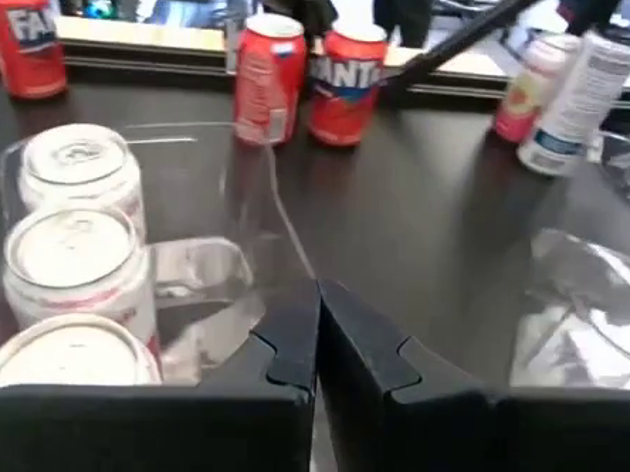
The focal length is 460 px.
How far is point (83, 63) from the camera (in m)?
0.571
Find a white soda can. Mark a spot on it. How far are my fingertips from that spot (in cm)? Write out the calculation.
Where the fingertips would meet: at (316, 301), depth ≈ 11.0 cm
White soda can: at (78, 162), depth ≈ 25.0 cm
Ahead = object depth - fingertip depth = 25.0 - 11.0 = 14.0 cm
Right of the fingertips ≈ -11.7 cm
Down from the fingertips ≈ -5.1 cm
Straight-line distance = sqrt(ahead^2 + right^2 + down^2) = sqrt(14.0^2 + (-11.7)^2 + (-5.1)^2) = 18.9 cm
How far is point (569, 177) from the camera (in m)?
0.534
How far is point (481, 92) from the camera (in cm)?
64.4
